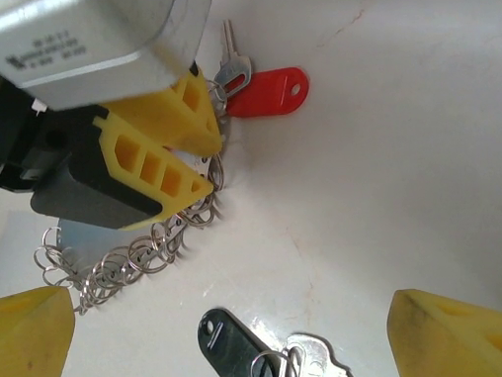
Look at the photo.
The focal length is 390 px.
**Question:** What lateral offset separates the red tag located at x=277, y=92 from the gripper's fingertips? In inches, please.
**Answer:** 0.8 inches right, more or less.

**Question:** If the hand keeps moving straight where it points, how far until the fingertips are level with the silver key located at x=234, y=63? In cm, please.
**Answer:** 13.8 centimeters in the pointing direction.

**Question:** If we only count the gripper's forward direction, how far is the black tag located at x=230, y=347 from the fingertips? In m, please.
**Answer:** The black tag located at x=230, y=347 is 0.044 meters ahead.

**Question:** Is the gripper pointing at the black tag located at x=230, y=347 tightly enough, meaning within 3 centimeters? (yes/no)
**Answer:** no

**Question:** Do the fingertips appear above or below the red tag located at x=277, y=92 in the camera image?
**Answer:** The fingertips appear below the red tag located at x=277, y=92 in the camera image.

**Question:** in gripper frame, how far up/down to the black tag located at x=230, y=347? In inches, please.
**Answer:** Go 2.8 inches down.

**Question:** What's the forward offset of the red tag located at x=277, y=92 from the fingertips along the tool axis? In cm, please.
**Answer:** About 10.7 centimeters along the axis.

